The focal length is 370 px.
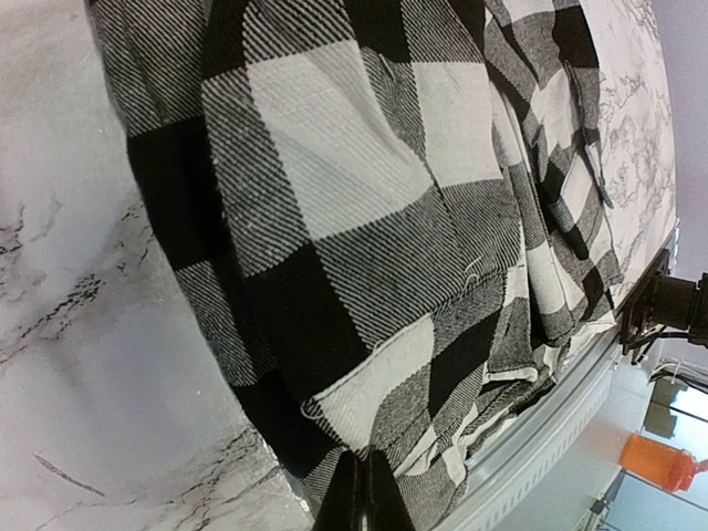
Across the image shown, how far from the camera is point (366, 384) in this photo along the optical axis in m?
0.091

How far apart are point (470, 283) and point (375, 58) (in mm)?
70

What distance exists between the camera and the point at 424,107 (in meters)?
0.098

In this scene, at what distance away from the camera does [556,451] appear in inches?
11.68

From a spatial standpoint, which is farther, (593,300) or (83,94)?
(593,300)

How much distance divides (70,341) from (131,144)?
0.060m

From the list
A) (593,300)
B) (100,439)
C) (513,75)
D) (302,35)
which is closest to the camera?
(302,35)

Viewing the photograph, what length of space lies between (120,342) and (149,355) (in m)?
0.010

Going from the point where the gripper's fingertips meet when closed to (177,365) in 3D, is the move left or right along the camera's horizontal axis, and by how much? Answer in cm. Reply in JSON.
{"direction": "left", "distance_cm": 5.8}

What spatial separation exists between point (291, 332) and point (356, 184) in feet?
0.121

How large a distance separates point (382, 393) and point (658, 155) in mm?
466

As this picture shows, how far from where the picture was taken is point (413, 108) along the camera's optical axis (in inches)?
3.76

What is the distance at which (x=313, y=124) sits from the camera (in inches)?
2.99

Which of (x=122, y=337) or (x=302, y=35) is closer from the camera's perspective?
(x=302, y=35)

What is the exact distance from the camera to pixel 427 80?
9.7 cm

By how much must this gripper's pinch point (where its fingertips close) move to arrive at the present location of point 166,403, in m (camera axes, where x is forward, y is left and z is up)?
(0.012, 0.064, 0.011)

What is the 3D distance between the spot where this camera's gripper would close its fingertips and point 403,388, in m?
0.025

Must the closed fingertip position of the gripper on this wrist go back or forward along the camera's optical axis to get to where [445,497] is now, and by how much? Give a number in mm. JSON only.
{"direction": "forward", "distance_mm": 59}

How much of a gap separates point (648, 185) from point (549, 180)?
0.276 metres

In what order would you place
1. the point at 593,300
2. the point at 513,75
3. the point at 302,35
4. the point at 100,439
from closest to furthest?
the point at 302,35 < the point at 100,439 < the point at 513,75 < the point at 593,300

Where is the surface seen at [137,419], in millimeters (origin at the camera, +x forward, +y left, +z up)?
(100, 72, -47)

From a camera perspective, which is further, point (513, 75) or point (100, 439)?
point (513, 75)

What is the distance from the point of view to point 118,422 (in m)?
0.096

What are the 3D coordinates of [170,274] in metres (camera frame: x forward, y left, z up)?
(0.100, 0.056, -0.001)

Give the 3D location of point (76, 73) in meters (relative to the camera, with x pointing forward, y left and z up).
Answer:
(0.073, 0.079, 0.055)

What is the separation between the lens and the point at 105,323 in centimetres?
9.1

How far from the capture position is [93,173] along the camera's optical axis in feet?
0.270
